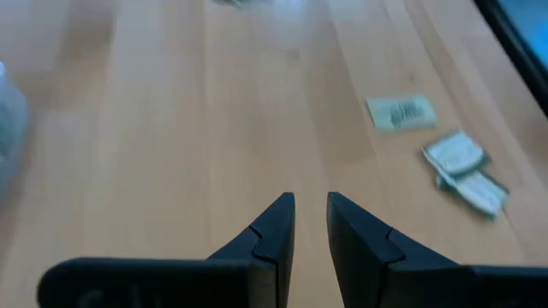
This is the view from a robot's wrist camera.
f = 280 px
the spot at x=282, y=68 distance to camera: 27.2 cm.
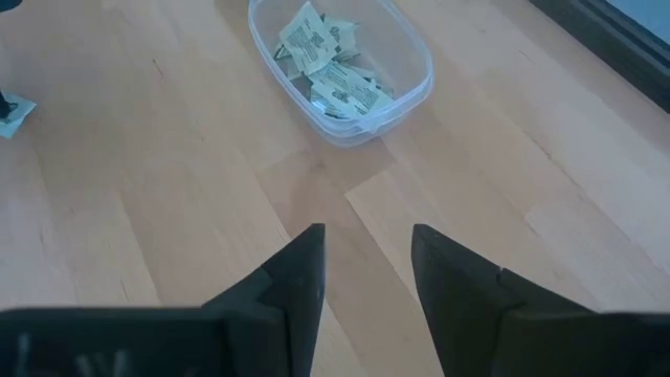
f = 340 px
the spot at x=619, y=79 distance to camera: 26.8 cm.
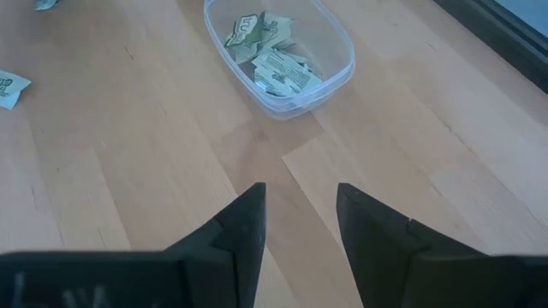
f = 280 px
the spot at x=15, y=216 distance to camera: 22.9 cm.
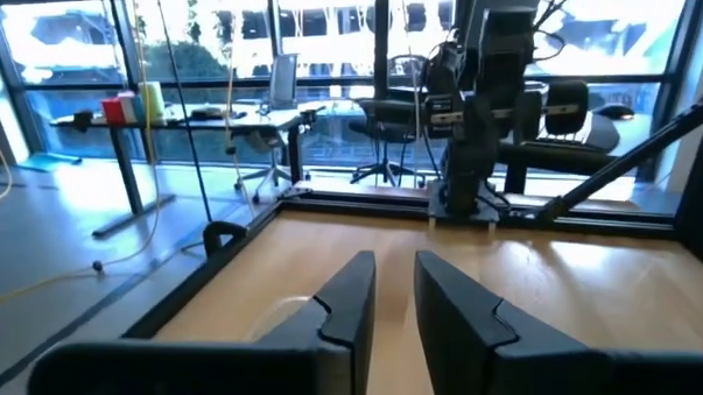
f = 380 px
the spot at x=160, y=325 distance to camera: 45.9 cm.
